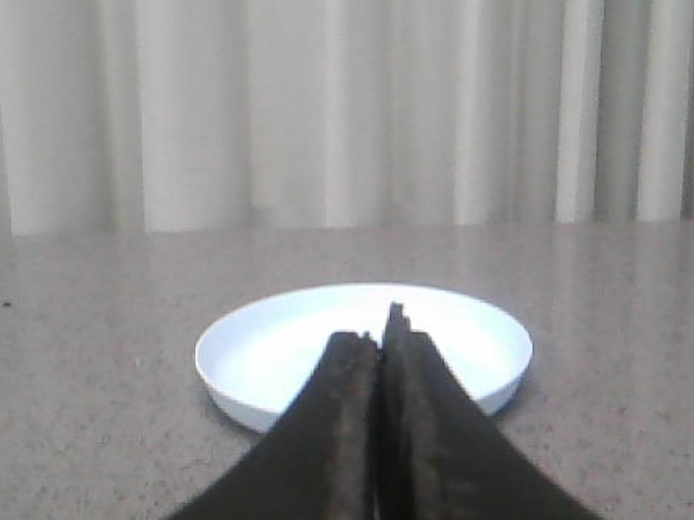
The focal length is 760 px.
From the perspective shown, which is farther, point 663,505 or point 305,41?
point 305,41

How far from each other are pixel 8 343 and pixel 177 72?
0.330 meters

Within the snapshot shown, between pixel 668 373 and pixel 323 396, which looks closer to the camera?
pixel 323 396

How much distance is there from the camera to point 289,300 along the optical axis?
49.5cm

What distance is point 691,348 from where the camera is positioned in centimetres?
45.1

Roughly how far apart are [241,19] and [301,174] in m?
0.161

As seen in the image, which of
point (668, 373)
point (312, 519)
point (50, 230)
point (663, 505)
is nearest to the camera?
point (312, 519)

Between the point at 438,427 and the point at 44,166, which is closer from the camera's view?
the point at 438,427

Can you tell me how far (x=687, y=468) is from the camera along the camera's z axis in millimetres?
328

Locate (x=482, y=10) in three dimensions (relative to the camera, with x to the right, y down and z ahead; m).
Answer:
(0.127, -0.236, 0.702)

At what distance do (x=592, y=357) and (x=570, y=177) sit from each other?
35.5 cm

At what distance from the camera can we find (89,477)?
0.339 m

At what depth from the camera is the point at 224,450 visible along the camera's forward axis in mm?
357

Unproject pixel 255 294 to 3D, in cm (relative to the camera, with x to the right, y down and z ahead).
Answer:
(-6.8, 2.5, 57.4)

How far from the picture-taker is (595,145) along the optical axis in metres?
0.754

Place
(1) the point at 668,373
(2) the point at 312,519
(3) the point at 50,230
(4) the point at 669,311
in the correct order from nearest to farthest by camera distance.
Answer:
(2) the point at 312,519 → (1) the point at 668,373 → (4) the point at 669,311 → (3) the point at 50,230

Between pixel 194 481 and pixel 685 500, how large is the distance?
0.657 feet

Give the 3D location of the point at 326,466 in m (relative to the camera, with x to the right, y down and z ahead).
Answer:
(-0.002, 0.021, 0.081)

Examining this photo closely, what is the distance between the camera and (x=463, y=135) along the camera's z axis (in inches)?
29.45

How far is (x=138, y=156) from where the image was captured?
0.767 metres

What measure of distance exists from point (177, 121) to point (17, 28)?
164 mm

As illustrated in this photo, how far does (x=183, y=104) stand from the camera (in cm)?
73.2

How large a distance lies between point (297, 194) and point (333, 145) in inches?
2.63
